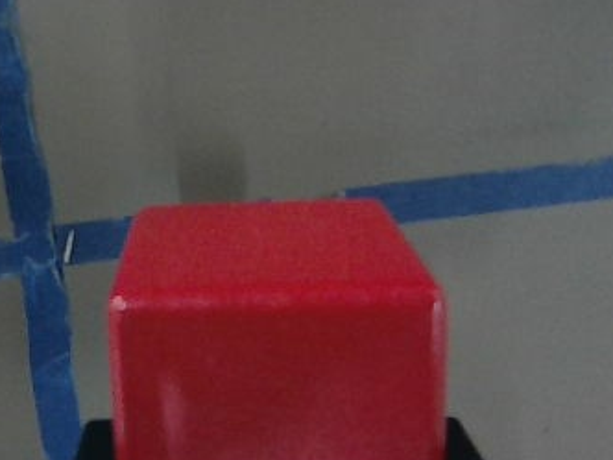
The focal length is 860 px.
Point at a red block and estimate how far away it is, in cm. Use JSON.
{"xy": [277, 329], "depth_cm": 13.1}
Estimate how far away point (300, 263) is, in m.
0.142
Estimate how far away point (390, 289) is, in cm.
13.2
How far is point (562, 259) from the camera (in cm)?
19.9
